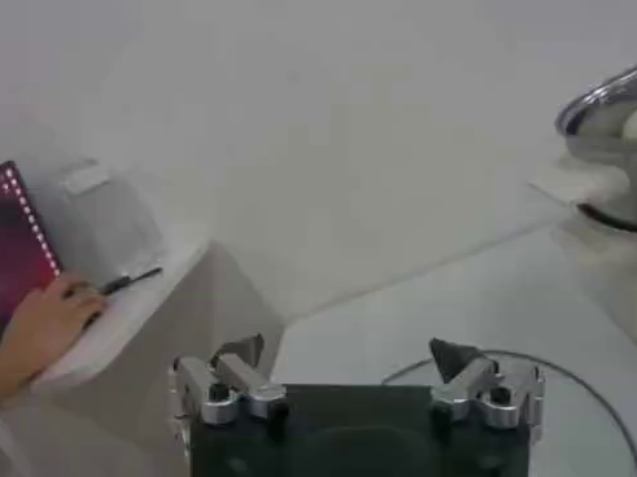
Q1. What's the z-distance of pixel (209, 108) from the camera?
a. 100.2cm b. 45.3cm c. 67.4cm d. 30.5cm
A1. c. 67.4cm

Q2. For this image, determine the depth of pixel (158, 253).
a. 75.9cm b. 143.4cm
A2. a. 75.9cm

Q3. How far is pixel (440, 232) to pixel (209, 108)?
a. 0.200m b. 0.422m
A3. b. 0.422m

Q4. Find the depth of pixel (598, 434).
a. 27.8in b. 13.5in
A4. b. 13.5in

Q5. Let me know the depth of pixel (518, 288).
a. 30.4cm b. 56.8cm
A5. b. 56.8cm

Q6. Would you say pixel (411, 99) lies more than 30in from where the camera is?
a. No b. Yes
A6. a. No

